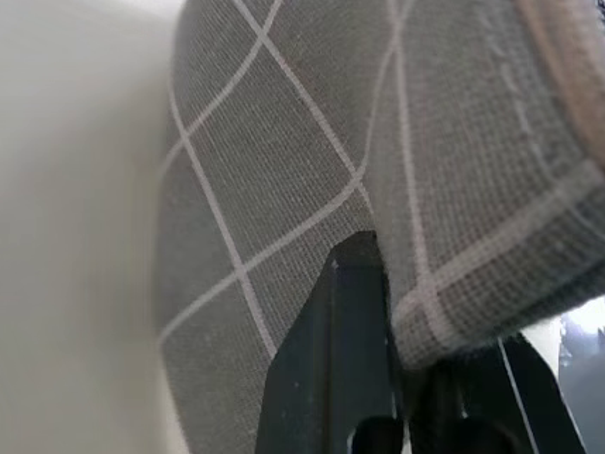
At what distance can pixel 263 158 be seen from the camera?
116 millimetres

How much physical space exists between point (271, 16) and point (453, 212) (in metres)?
0.077

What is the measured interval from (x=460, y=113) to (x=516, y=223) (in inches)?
0.57

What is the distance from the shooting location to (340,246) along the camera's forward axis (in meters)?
0.078

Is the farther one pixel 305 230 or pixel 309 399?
pixel 305 230

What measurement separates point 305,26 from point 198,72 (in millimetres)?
36

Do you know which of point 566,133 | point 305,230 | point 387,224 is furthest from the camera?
point 305,230

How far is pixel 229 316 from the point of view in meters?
0.116

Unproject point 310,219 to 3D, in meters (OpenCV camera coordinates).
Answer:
(0.002, -0.001, 0.103)

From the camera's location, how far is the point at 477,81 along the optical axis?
0.195 feet

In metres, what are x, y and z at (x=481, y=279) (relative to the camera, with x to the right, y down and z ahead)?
(0.019, 0.006, 0.057)

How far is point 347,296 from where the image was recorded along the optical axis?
66mm

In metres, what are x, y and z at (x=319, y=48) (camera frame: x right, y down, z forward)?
(0.003, -0.035, 0.107)

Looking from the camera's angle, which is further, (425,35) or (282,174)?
(282,174)

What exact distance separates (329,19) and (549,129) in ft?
0.205

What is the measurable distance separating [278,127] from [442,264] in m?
0.063

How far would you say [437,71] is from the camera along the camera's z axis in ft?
0.213

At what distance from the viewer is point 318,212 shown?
102mm

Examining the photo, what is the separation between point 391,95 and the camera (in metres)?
0.076

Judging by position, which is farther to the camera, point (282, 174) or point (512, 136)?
point (282, 174)

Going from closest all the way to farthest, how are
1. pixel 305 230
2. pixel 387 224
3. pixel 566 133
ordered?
pixel 566 133 → pixel 387 224 → pixel 305 230

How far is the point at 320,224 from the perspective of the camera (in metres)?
0.100

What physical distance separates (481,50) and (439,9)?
0.010m
